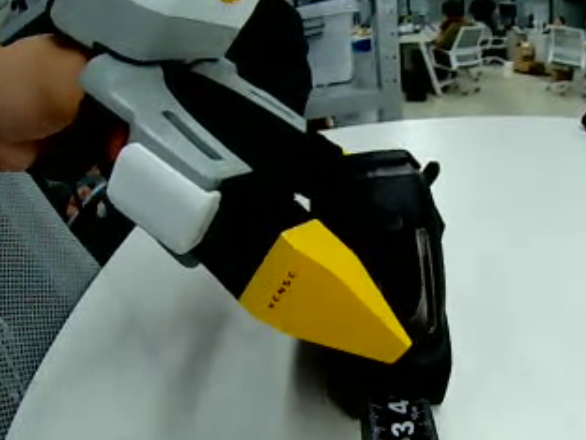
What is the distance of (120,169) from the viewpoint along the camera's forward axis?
0.340ft

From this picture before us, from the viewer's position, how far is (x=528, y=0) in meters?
4.518

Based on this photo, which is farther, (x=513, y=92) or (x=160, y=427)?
(x=513, y=92)

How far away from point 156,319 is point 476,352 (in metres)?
0.194

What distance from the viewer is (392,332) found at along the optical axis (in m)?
0.106

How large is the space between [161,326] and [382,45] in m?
0.852

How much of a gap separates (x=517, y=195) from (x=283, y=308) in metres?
0.254

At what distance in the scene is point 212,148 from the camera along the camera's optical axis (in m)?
0.120

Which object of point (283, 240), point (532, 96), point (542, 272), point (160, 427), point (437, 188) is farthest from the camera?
point (532, 96)

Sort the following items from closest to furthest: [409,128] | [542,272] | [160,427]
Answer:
[160,427], [542,272], [409,128]

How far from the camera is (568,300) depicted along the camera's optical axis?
0.169 meters

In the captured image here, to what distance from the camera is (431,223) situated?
0.129m

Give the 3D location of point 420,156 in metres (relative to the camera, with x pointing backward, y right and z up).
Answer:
(-0.396, 0.129, 0.068)

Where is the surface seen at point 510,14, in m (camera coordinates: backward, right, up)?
(-4.611, 2.840, 3.162)

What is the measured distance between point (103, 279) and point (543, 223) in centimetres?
35.1

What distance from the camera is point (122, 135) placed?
0.373ft

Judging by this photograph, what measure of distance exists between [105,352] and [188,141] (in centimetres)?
17.5

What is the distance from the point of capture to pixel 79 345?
0.239 m

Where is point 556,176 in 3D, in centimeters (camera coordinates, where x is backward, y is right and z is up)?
(-29.9, 23.2, 4.6)

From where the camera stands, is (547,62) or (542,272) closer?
(542,272)

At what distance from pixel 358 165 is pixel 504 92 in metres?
4.113

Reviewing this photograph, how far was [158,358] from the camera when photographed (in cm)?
21.0

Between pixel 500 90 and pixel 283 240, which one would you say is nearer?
pixel 283 240
